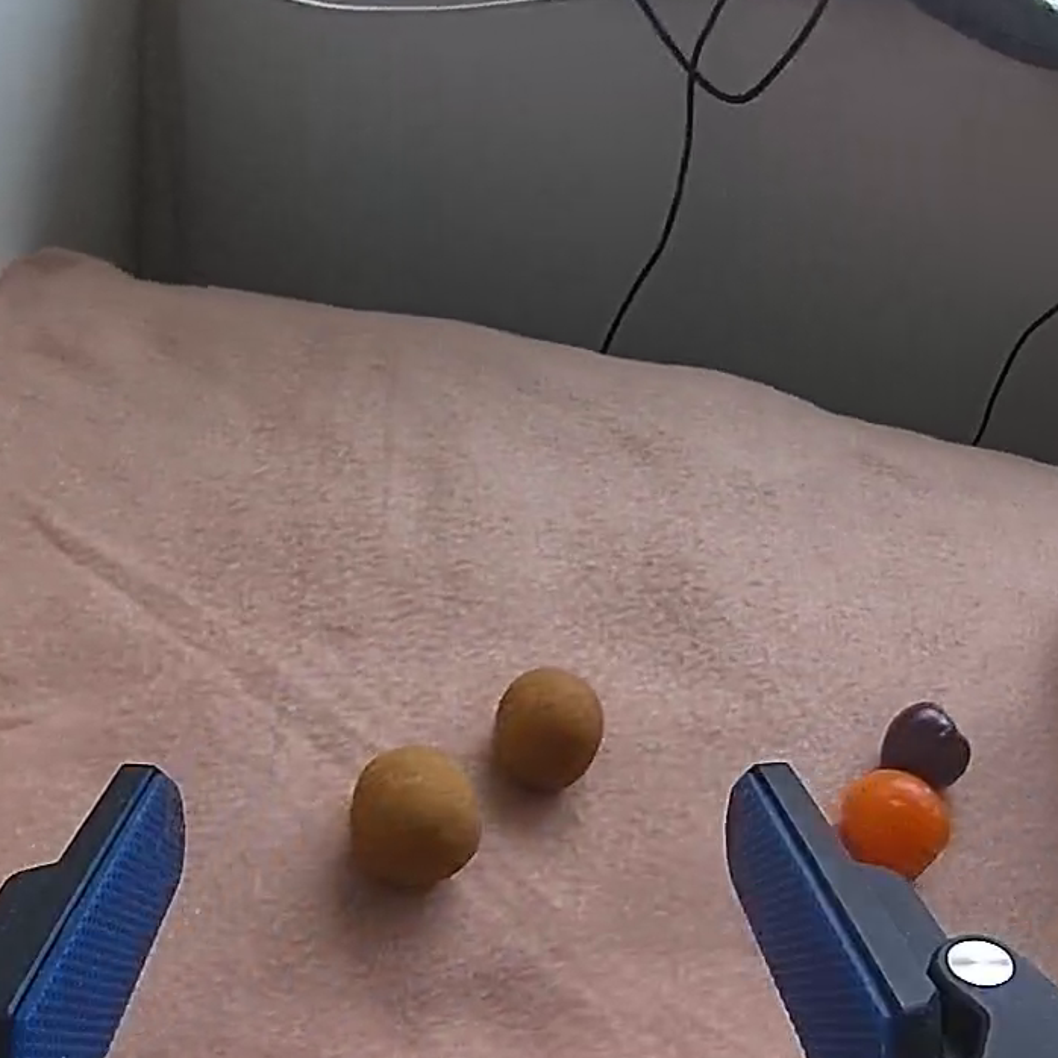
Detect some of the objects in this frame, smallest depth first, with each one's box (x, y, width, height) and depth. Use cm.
1. brown round fruit: [349, 746, 131, 145]; 17.0 cm
2. small orange fruit: [837, 768, 115, 111]; 19.4 cm
3. brown round fruit: [493, 667, 110, 124]; 20.1 cm
4. dark purple round fruit: [879, 702, 93, 89]; 21.6 cm

